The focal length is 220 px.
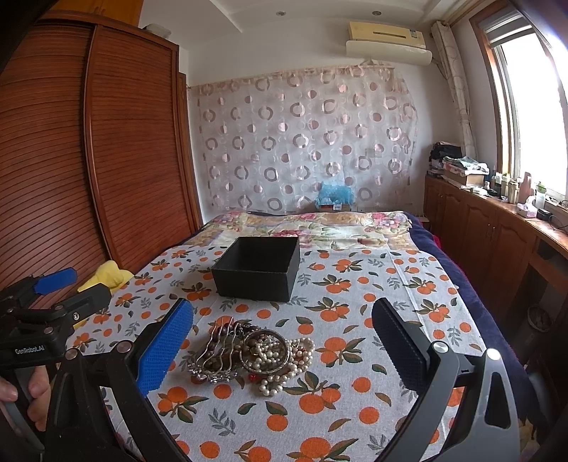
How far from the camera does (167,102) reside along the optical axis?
3.444ft

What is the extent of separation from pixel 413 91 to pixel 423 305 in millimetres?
2289

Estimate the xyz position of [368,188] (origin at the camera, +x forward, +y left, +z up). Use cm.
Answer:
(203.2, -85.3, 50.7)

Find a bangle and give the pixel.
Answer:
[264, 350]

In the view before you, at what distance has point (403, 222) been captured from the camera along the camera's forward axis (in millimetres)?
1287

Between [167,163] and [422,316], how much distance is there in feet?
4.630

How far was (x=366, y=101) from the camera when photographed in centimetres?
168.5

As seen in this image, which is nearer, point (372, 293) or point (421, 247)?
point (372, 293)

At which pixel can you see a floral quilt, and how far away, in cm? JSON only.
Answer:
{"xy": [312, 227], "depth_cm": 137.9}

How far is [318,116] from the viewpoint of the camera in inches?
72.98

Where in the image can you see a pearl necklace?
(284, 376)

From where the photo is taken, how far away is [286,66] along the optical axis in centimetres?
169.6

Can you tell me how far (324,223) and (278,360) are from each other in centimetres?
125.4

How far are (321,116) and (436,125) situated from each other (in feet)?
4.014

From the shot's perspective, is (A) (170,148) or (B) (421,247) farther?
(A) (170,148)

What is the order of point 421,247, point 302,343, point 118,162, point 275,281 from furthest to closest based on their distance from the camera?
point 421,247
point 118,162
point 275,281
point 302,343

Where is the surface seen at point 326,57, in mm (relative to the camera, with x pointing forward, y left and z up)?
(1586, -437, 1809)

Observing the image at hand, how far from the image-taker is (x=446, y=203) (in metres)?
1.477

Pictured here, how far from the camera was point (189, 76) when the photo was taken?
183.3cm

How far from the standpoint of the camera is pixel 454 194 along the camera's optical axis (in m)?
1.338
